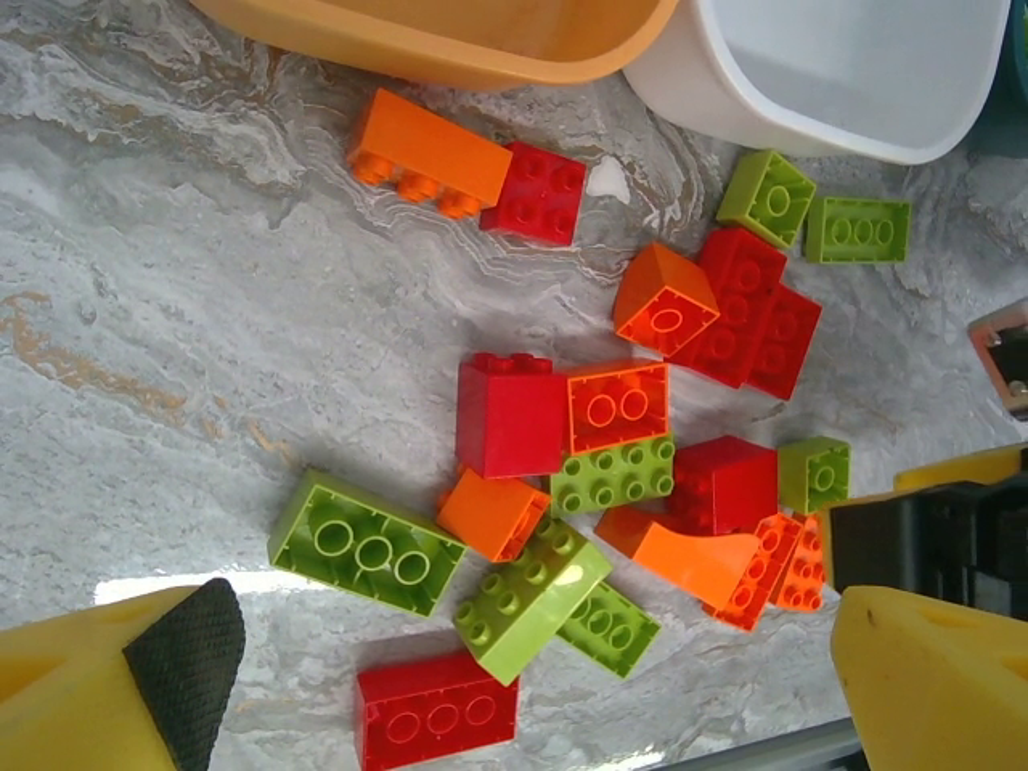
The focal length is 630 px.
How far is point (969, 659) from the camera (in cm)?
6.6
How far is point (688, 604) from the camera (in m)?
0.324
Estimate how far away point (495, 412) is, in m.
0.225
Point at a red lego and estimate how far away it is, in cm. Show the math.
Location: (437, 707)
Edge pixels: (359, 723), (517, 693)
Size in pixels = √((517 − 359)² + (723 − 693)²) = 161 px
True size ≈ 6.4 cm
Depth = focal length × true size / size in pixels = 630 × 6.4 / 161 = 25.0 cm
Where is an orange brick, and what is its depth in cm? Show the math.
Location: (412, 148)
Edge pixels: (358, 128), (499, 195)
Size in pixels = √((499 − 358)² + (195 − 128)²) = 156 px
True size ≈ 4.9 cm
Depth = focal length × true size / size in pixels = 630 × 4.9 / 156 = 19.8 cm
